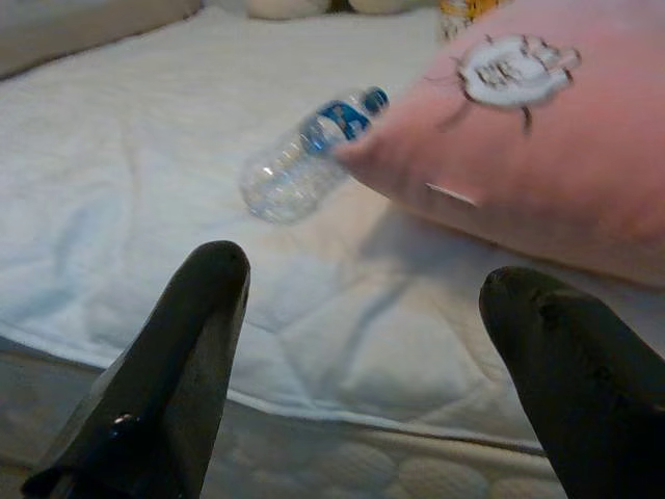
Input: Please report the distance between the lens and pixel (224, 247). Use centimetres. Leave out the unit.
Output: 9.6
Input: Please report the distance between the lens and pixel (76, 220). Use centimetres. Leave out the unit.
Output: 38.5
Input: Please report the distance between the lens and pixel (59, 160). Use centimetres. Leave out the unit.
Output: 47.7
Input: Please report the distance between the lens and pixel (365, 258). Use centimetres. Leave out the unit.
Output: 33.2
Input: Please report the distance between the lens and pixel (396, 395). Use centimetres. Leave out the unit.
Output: 28.9
